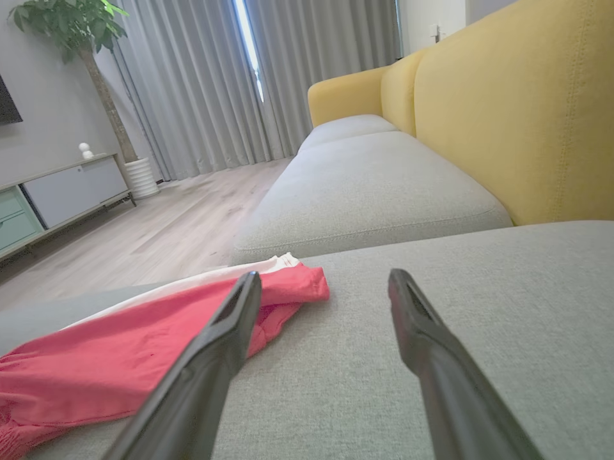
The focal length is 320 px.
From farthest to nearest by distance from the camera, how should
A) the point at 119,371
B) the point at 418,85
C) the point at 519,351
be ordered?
the point at 418,85, the point at 119,371, the point at 519,351

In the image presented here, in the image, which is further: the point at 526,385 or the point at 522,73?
the point at 522,73

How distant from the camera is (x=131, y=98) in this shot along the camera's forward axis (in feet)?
11.939

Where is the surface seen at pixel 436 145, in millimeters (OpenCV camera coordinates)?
(459, -299, 1121)

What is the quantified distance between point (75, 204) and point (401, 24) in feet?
10.259

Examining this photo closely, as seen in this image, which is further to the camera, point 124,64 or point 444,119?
point 124,64

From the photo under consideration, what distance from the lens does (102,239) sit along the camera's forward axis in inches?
86.68

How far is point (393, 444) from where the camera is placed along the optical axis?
16.9cm

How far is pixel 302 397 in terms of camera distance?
21.0cm

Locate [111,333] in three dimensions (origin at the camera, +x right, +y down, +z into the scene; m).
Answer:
(-0.179, 0.095, 0.286)

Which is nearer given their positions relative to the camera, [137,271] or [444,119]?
[444,119]

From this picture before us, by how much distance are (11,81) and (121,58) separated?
1.357 metres

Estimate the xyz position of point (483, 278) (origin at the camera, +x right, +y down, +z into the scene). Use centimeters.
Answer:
(17.3, 4.7, 29.7)

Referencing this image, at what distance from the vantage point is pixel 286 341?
26.6 centimetres

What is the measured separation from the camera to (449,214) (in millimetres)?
553

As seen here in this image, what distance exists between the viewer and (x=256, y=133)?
370.7 cm

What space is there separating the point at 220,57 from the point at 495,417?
396.5cm

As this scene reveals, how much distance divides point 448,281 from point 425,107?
1.136m

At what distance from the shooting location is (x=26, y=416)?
21.3 cm

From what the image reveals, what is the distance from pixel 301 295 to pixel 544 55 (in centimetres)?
51.5

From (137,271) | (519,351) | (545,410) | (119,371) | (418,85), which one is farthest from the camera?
(137,271)

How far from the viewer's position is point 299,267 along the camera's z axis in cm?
33.4

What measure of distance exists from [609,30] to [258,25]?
3532 mm
